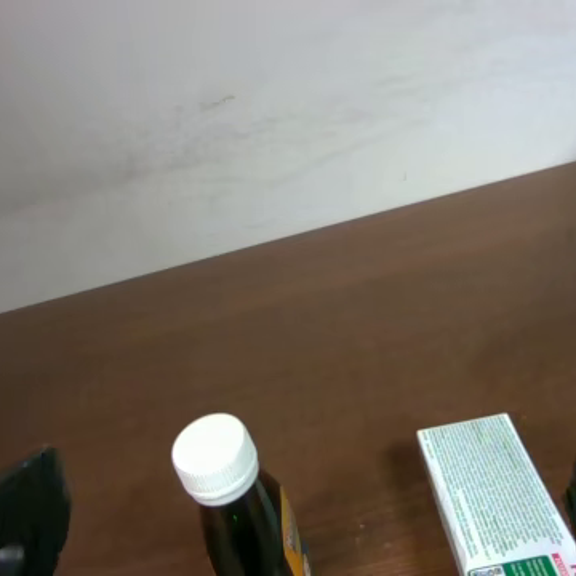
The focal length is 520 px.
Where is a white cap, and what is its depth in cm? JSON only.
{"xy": [213, 448], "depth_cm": 17.3}
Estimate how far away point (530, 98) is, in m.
0.597
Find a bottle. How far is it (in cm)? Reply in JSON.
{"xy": [252, 536], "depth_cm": 18.6}
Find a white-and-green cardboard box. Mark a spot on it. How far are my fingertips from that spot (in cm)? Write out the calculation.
Where the fingertips would meet: at (317, 473), depth: about 9.5 cm
White-and-green cardboard box: at (508, 533), depth: about 22.9 cm
Ahead = object depth - fingertip depth = 22.9 - 9.5 = 13.4 cm
Right of the fingertips: about 8.3 cm
Down from the fingertips: about 7.4 cm
Straight-line distance = sqrt(ahead^2 + right^2 + down^2) = sqrt(13.4^2 + 8.3^2 + 7.4^2) = 17.4 cm
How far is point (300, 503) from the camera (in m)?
0.303
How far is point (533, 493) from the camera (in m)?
0.244
